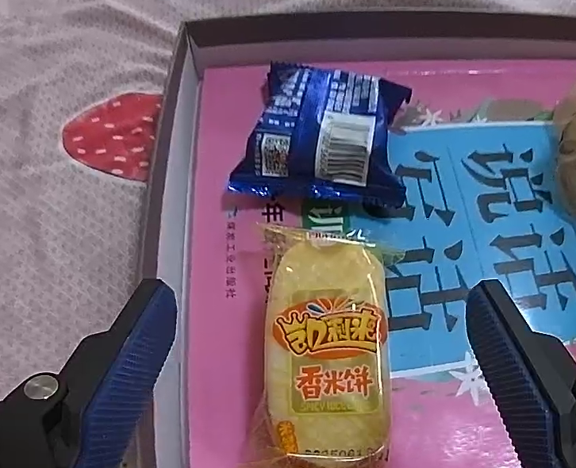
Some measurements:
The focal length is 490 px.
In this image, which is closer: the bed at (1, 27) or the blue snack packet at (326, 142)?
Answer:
blue snack packet
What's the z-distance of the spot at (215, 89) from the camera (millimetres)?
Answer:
236
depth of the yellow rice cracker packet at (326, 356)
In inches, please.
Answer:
5.9
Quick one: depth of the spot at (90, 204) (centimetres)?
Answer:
21.0
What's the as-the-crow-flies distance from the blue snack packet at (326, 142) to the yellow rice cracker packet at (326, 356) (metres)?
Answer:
0.085
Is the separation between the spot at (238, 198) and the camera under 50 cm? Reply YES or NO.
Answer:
YES
